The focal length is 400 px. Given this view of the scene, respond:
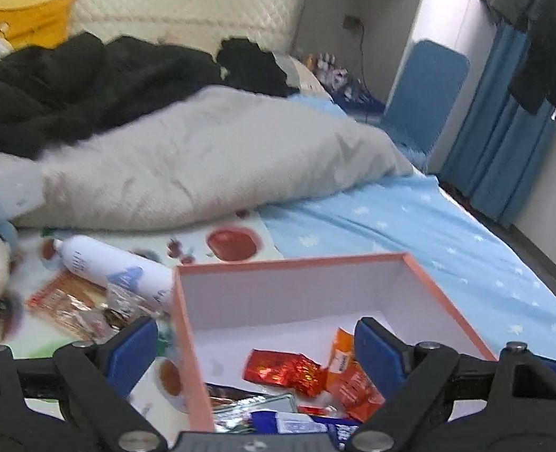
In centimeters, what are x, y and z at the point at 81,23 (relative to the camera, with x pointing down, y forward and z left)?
(-93.1, 147.3, 88.1)

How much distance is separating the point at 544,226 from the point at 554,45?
1.367 metres

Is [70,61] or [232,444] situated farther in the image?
[70,61]

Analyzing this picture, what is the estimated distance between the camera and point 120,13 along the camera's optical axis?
60.50 inches

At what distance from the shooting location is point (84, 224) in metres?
0.585

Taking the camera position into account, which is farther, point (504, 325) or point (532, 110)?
point (532, 110)

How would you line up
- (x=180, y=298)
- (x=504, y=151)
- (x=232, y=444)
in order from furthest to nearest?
(x=504, y=151)
(x=180, y=298)
(x=232, y=444)

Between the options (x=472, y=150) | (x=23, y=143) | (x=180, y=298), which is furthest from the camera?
(x=472, y=150)

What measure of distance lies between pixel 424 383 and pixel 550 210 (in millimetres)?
2562

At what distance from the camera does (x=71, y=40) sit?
770 millimetres

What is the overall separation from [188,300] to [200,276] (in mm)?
38

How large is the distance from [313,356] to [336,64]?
2.019 meters

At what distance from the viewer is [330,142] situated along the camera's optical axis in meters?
0.845

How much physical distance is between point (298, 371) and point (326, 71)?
199.0cm

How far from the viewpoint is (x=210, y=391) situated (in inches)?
15.65

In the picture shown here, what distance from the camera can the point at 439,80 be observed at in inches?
66.93

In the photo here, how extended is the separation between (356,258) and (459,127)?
2257mm

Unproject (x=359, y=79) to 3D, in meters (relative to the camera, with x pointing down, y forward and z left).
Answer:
(-0.835, 2.136, -0.474)

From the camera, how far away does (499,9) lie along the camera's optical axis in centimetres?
122.0

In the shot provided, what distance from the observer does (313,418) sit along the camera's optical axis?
1.303ft

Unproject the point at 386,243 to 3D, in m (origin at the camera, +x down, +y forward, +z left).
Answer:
(0.034, 0.779, -0.218)

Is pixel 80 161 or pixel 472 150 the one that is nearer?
pixel 80 161

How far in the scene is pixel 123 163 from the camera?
0.665 meters
